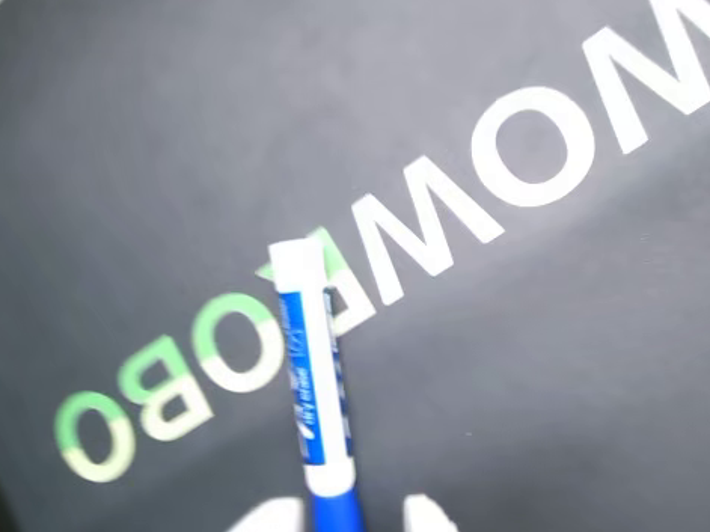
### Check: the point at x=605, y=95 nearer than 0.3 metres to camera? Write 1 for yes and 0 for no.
1

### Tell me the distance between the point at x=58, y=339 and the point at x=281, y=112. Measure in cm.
Approximately 14.4 centimetres.

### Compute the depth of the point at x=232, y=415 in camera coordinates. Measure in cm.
Approximately 21.5 centimetres.

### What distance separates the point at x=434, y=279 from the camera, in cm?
Approximately 19.0 centimetres.

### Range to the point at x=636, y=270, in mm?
Approximately 170 millimetres.

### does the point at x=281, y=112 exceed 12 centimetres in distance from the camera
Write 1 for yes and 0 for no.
1

